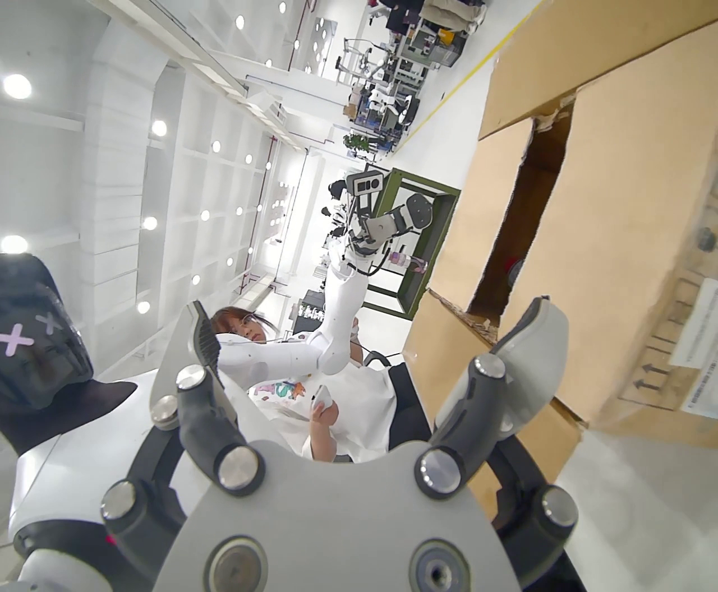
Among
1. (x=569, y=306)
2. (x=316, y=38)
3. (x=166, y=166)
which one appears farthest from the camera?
(x=316, y=38)

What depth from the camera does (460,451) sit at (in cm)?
6.0

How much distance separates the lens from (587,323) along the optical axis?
0.513 feet

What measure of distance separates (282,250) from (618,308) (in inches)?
296.31

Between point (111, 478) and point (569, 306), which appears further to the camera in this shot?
point (111, 478)

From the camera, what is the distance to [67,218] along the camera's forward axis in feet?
11.273

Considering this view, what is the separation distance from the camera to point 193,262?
19.059ft

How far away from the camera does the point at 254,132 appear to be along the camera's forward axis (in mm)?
6495

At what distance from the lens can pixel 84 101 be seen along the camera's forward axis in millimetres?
3160

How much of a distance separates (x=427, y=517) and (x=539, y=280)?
0.216 meters

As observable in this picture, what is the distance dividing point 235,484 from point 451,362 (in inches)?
10.92

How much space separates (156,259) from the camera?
16.233 ft

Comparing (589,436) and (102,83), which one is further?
(102,83)

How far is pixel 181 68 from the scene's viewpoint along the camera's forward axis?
425.2 cm

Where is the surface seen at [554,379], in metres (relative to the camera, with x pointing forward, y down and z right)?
(0.070, 0.025, 0.057)

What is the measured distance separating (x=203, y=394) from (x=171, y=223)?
6.076 metres

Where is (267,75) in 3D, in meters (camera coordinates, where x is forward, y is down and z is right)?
(5.302, -4.385, -1.625)

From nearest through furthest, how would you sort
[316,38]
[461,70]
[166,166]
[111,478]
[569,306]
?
1. [569,306]
2. [111,478]
3. [461,70]
4. [166,166]
5. [316,38]

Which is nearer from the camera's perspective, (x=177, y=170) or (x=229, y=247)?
(x=177, y=170)

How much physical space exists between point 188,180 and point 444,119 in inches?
184.14

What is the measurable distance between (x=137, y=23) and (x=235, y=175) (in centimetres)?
321.5

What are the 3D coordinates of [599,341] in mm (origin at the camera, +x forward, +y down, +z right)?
(145, 31, 147)

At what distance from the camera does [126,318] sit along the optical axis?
469.8 cm
